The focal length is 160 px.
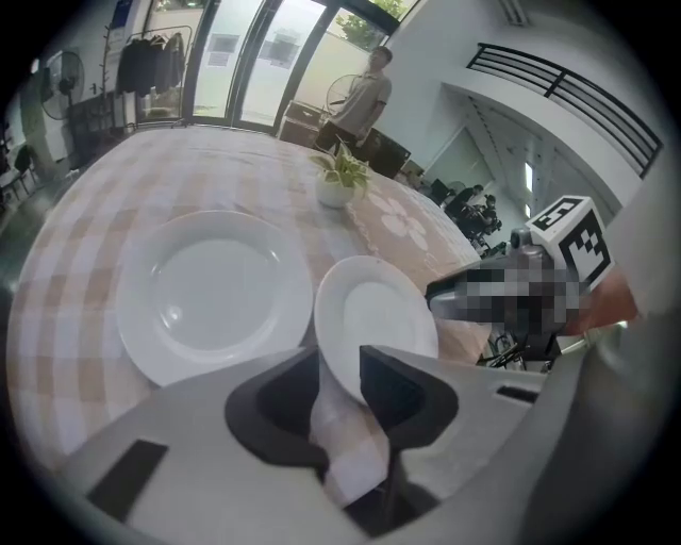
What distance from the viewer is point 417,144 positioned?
262.2 cm

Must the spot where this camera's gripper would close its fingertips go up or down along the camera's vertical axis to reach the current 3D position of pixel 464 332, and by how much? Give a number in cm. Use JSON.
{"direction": "down", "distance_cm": 6.2}

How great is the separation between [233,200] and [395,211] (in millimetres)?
338

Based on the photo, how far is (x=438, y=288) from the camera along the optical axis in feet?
0.54

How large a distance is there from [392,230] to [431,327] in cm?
19.3

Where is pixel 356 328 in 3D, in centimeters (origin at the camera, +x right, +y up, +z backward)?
(1.9, -5.8, -14.3)

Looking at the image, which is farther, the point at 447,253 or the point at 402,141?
the point at 402,141

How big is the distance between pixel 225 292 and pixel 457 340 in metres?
0.31

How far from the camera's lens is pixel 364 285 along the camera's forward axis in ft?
0.55

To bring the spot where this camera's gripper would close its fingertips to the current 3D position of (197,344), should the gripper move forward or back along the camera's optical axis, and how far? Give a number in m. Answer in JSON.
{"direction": "back", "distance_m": 0.028}

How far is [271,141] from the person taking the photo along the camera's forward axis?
12.11 inches

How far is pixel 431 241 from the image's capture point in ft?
1.21

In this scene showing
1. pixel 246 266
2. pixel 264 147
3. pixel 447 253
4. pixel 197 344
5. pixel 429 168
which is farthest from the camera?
pixel 429 168

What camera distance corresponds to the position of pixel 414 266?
0.845ft

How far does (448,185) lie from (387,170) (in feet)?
9.76

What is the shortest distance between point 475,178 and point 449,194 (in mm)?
1670

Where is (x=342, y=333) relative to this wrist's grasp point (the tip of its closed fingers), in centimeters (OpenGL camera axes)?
(-0.3, -0.6, -2.4)

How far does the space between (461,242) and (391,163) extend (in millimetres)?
2316

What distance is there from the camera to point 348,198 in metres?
0.23

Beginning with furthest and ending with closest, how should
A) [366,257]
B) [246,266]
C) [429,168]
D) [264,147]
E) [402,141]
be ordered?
[429,168], [402,141], [264,147], [366,257], [246,266]

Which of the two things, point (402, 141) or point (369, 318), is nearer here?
point (369, 318)

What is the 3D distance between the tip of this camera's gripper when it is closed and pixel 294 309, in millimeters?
48

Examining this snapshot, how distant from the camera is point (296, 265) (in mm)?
145

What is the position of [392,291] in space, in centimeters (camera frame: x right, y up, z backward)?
(6.5, -2.8, -17.9)

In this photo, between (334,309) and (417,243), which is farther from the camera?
(417,243)

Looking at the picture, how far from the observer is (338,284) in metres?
0.14

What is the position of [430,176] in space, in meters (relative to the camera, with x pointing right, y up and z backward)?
(2.428, 2.358, -3.447)
